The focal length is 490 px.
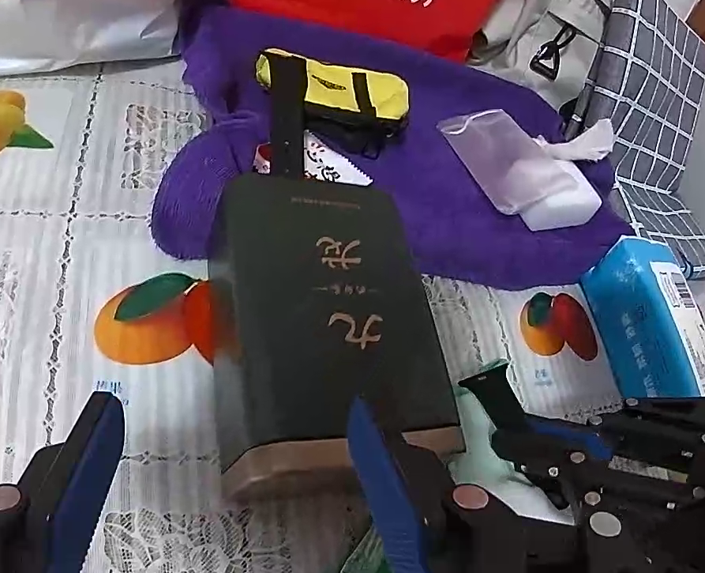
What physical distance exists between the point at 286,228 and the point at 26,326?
0.405 ft

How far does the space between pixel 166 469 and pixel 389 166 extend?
24.2cm

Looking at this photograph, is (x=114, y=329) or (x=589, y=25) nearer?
(x=114, y=329)

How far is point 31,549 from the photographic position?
0.057 m

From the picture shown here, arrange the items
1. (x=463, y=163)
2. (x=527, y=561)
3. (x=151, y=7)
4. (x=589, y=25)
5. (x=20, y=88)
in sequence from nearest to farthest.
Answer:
(x=527, y=561), (x=20, y=88), (x=151, y=7), (x=463, y=163), (x=589, y=25)

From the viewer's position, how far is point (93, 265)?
207 mm

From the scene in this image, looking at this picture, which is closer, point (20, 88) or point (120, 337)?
point (120, 337)

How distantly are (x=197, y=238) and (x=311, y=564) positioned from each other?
15.5cm

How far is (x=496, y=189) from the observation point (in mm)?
345

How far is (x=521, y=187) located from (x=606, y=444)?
20.2 cm

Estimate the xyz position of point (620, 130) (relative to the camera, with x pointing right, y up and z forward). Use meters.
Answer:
(0.295, 0.158, 0.442)

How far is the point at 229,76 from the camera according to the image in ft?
0.938

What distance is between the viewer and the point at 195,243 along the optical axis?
0.219 meters

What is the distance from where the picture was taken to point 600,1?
1.276 feet

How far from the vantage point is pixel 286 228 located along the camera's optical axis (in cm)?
18.3

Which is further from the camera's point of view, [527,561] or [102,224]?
[102,224]

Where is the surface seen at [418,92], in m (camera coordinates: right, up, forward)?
(0.064, 0.167, 0.403)

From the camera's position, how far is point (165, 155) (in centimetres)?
26.2

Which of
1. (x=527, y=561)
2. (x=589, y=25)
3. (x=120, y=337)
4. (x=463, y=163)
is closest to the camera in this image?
(x=527, y=561)

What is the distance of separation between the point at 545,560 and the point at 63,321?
0.664ft

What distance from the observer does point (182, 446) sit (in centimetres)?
18.3

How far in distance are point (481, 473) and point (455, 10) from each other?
14.10 inches

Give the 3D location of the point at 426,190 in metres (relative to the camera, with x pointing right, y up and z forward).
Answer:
(0.053, 0.065, 0.330)
